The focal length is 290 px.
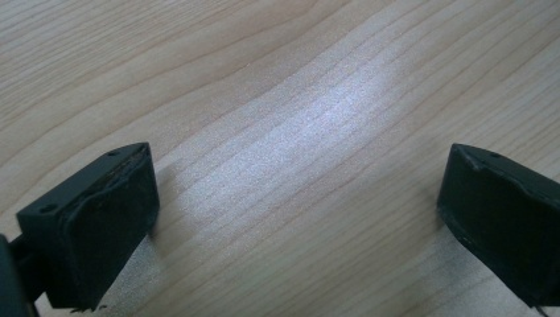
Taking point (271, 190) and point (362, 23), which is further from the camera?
point (362, 23)

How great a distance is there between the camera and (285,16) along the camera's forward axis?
0.120 m

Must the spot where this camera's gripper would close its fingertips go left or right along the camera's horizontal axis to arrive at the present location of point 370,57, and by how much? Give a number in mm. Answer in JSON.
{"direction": "right", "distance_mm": 26}

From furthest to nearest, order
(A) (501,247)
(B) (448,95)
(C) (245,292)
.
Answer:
(B) (448,95) > (C) (245,292) > (A) (501,247)

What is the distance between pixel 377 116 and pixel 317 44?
0.126ft

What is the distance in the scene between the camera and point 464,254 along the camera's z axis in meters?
0.094

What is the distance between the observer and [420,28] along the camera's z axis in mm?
119

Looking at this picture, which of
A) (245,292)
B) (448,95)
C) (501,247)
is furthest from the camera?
(448,95)

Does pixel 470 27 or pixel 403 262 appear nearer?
pixel 403 262

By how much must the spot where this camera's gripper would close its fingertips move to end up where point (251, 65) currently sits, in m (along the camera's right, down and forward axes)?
(-0.021, -0.039, 0.001)

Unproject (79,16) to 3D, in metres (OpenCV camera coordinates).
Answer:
(-0.083, -0.059, 0.118)

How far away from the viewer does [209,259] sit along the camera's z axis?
0.093 metres

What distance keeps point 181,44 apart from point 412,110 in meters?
0.095

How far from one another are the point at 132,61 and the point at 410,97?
109 mm

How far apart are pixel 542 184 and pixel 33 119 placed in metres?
0.156

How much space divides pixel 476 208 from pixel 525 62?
0.271ft

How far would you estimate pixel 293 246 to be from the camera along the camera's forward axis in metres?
0.094

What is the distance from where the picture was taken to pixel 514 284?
0.064 metres

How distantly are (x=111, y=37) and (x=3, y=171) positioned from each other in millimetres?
63

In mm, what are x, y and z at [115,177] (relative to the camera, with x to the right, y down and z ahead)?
(-39, 5, 67)

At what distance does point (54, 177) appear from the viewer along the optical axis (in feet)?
0.325

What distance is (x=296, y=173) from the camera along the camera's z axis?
101 mm

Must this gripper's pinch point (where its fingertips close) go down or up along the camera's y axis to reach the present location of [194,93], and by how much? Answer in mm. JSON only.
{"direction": "up", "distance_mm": 27}

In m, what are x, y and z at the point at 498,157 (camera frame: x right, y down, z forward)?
(0.057, 0.000, 0.075)

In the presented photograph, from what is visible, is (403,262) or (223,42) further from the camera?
(223,42)

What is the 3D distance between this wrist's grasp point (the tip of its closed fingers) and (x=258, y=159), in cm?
2.0

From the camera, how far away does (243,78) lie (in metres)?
0.111
